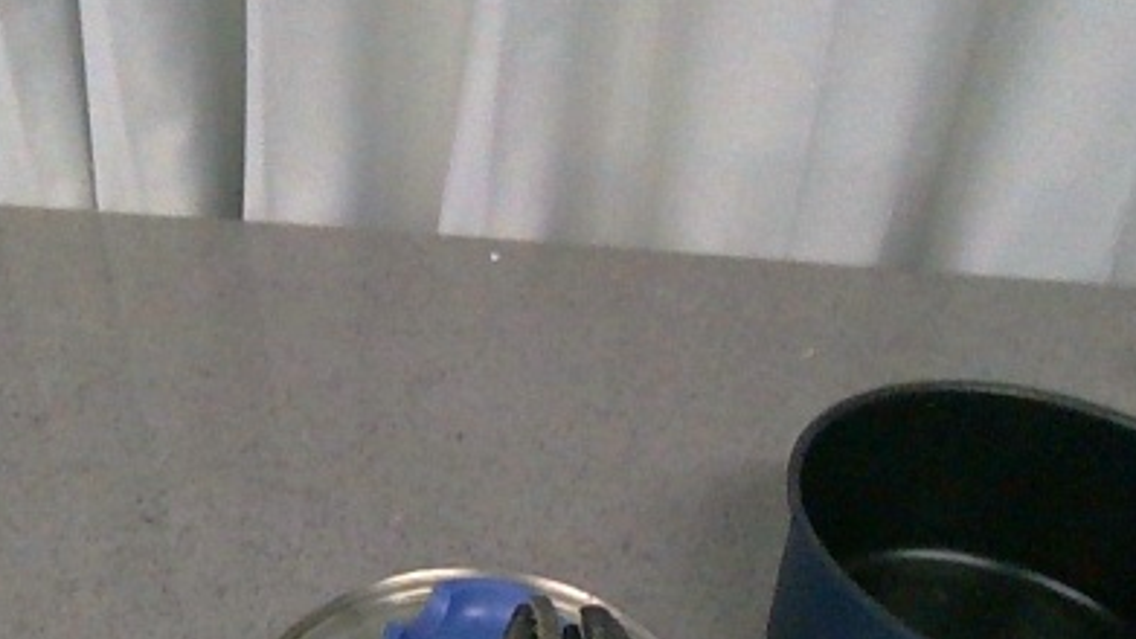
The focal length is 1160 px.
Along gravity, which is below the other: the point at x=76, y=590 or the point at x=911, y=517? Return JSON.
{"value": "point at x=76, y=590"}
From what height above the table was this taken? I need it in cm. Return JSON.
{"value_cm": 31.2}
